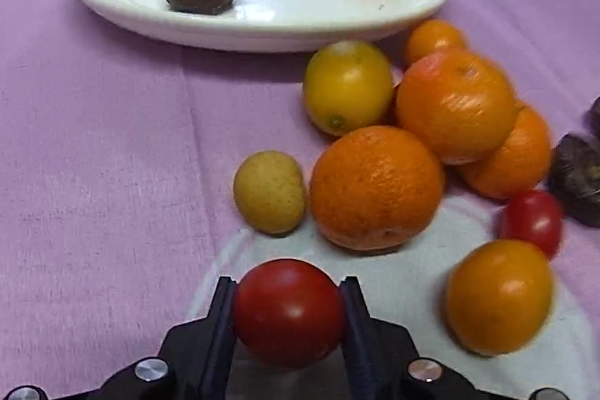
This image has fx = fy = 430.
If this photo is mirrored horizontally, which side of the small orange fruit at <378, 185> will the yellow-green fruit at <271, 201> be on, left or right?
right
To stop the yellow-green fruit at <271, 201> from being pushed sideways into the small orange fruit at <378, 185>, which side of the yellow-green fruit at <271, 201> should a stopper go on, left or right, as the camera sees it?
right
